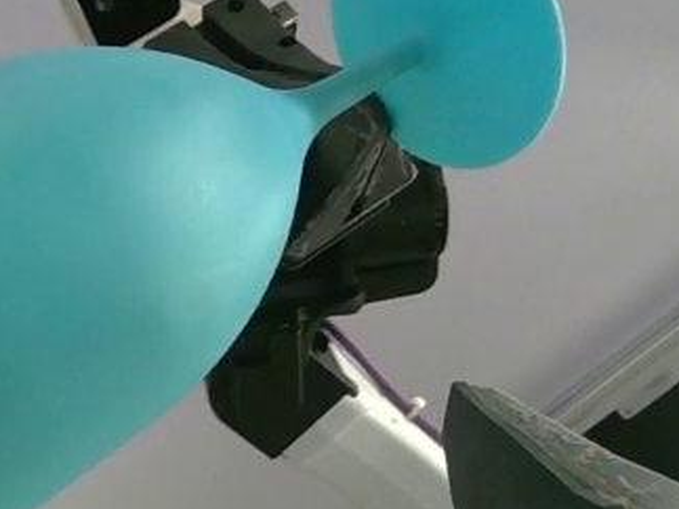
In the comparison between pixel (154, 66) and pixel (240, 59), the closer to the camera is pixel (154, 66).
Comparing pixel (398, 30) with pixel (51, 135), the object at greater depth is pixel (398, 30).
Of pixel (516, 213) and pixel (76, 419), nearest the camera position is pixel (76, 419).
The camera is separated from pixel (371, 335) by 33.2 inches.
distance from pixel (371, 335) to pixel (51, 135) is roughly 27.8 inches
